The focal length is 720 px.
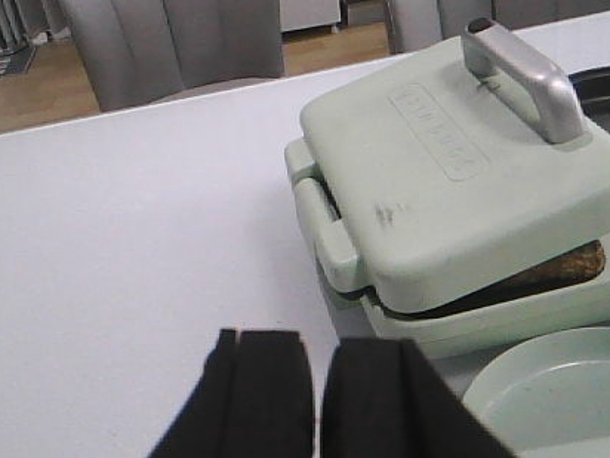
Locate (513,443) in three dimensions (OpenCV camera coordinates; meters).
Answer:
(0.114, 0.118, 0.400)

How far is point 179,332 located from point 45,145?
1.371ft

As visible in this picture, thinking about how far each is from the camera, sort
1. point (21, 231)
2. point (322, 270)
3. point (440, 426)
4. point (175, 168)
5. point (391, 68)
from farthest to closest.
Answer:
point (175, 168) > point (21, 231) > point (391, 68) > point (322, 270) > point (440, 426)

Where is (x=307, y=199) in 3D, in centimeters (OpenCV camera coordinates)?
(0.2, -2.1, 51.8)

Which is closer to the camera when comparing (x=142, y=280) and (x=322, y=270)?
(x=322, y=270)

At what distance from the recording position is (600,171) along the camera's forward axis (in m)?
0.397

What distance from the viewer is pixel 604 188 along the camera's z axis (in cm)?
39.1

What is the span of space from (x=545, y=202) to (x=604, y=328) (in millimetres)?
97

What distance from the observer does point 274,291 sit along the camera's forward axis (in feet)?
1.825

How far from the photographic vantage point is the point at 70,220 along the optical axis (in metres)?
0.694

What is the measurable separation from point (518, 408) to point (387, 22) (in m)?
1.005

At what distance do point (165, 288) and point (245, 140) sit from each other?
0.260m

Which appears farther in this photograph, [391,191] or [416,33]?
[416,33]

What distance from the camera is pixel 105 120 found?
89.1 centimetres

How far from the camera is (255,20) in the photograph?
65.76 inches

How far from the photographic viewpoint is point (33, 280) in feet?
2.019

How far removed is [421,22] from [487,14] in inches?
6.55

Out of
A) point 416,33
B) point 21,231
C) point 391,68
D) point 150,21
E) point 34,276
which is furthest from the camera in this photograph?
point 150,21

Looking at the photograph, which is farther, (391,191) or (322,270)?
(322,270)

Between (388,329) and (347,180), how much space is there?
0.111m

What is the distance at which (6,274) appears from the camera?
0.630 m

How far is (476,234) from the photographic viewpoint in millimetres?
397

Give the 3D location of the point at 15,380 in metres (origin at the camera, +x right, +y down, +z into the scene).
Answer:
(-0.200, 0.104, 0.514)
